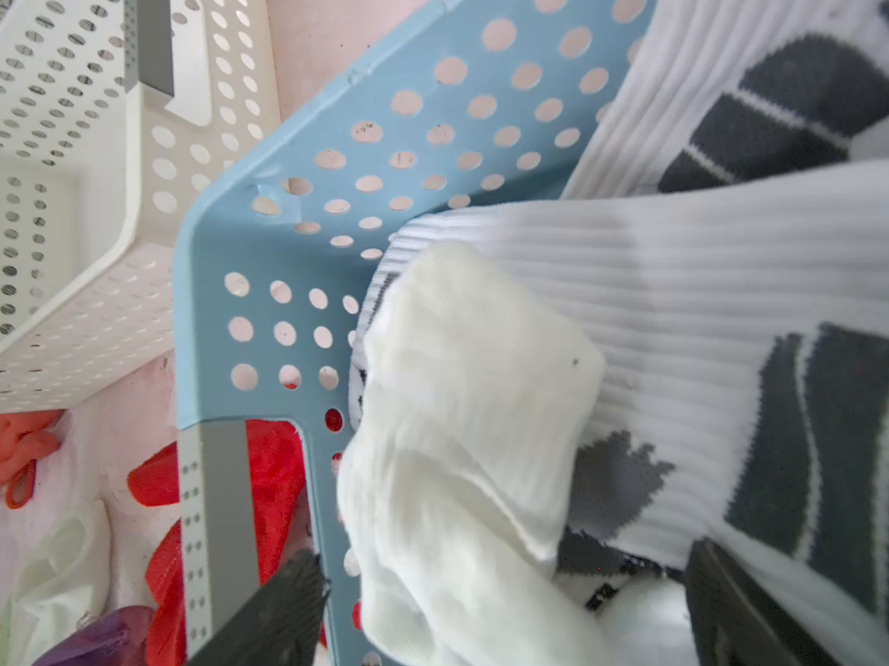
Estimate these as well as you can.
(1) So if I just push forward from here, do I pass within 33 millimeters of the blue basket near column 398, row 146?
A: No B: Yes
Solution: A
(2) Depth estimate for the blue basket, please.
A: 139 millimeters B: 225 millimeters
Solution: A
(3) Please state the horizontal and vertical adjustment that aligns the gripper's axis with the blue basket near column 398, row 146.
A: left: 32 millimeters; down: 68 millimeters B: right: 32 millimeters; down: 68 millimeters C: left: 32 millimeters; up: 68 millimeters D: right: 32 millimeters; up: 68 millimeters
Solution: C
